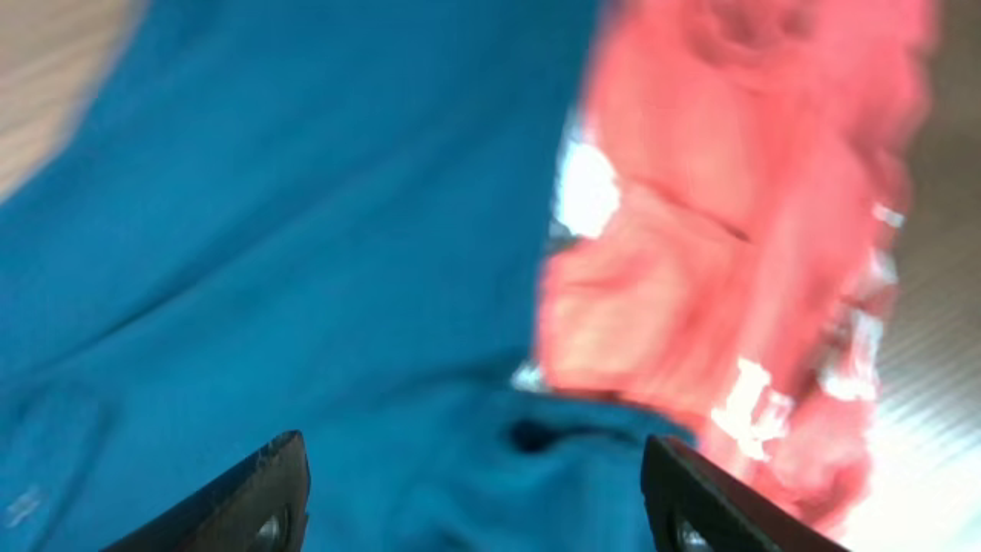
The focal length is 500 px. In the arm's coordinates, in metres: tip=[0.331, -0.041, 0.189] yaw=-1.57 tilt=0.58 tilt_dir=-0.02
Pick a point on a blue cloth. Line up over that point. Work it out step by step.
Blue cloth: pixel (273, 230)
Spot straight below the gripper: (482, 386)
Error right in the image ≈ -0.131 m
Error up in the image ≈ 0.094 m
Image right, in the arm's axes = (cos(yaw), sin(yaw)) = (cos(-1.57), sin(-1.57)) = (0.001, -1.000)
Image up, in the arm's axes = (-sin(yaw), cos(yaw)) = (1.000, 0.001)
Move = error right × image right + error up × image up = -0.131 × (0.001, -1.000) + 0.094 × (1.000, 0.001) = (0.094, 0.131) m
Target = tip + move = (0.331, -0.041) + (0.094, 0.131) = (0.425, 0.090) m
Length of the move = √(0.094² + 0.131²) = 0.161 m
Lined up to begin with (within 0.02 m)? 0.161 ≥ 0.02, so no
